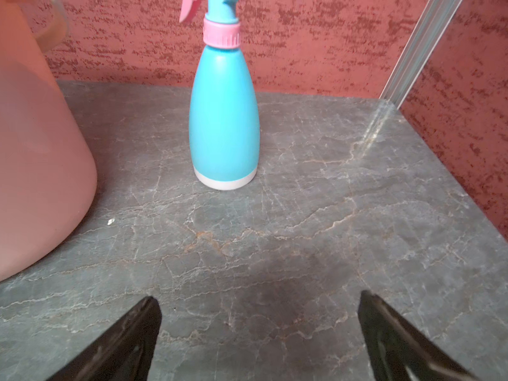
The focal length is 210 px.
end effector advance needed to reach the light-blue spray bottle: 14.2 cm
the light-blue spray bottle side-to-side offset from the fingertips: left 3.2 cm
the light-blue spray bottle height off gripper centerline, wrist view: up 5.7 cm
